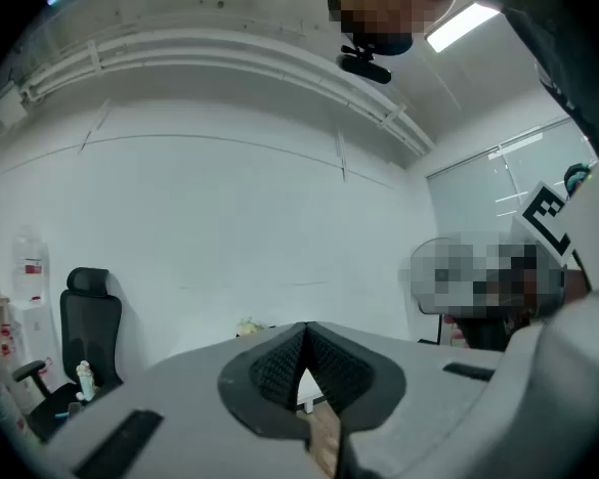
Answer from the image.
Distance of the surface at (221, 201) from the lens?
99.0 cm
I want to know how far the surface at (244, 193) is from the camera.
106.5 cm
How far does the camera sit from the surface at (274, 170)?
120.8 cm
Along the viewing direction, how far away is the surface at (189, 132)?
96.7 cm
